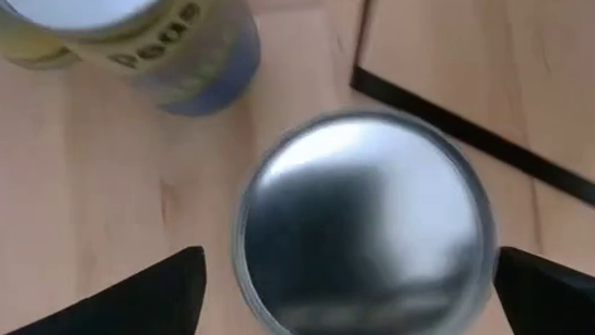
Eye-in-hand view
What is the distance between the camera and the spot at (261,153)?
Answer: 20.4 centimeters
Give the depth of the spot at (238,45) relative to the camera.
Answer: 16.9 centimeters
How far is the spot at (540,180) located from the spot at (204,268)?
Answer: 16.8 centimeters
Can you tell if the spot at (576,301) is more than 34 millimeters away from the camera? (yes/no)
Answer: yes
